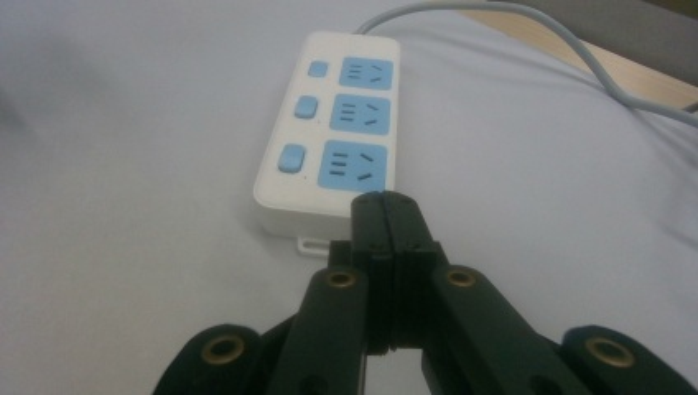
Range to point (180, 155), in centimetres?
22.9cm
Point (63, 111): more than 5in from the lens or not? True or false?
true
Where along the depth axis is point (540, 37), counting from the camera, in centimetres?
33.9cm
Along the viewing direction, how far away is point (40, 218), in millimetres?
197mm
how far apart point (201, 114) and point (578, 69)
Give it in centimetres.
31.5cm
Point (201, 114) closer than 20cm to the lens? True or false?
false
